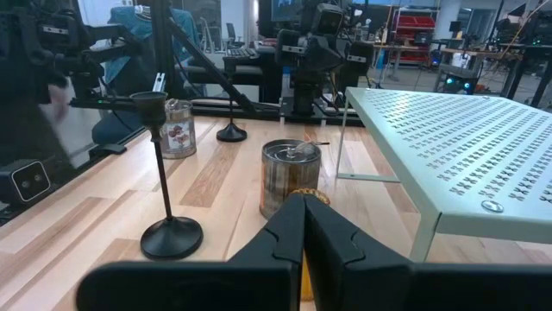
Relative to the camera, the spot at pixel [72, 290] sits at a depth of 26 centimeters.
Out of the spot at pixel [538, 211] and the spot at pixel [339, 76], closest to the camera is the spot at pixel [538, 211].
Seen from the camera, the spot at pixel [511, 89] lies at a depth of 412 centimeters.
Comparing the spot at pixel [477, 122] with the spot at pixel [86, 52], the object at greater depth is the spot at pixel [86, 52].
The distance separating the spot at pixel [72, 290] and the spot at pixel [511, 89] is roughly 544 centimeters.
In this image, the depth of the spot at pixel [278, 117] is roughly 75 centimeters.
